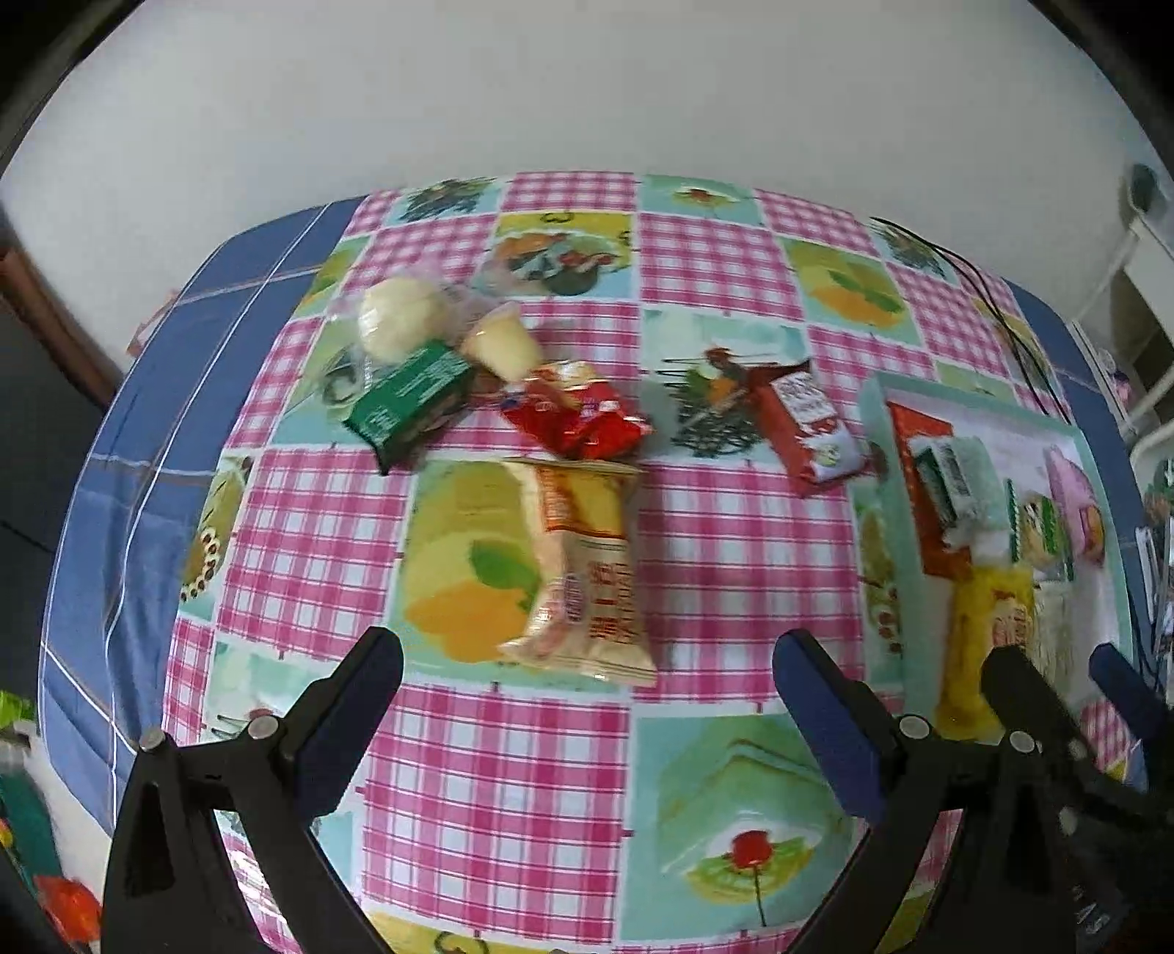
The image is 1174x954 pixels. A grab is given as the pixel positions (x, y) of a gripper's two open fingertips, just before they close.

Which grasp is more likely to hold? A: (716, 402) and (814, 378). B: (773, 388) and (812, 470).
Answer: A

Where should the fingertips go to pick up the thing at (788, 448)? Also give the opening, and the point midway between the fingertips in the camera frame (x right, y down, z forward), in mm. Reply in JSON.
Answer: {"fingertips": [[715, 413], [814, 371]], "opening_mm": 88, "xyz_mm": [113, -70, 255]}

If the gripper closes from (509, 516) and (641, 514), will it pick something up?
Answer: Yes

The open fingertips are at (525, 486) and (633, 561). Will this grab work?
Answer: No

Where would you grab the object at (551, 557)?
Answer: [[505, 522], [649, 519]]

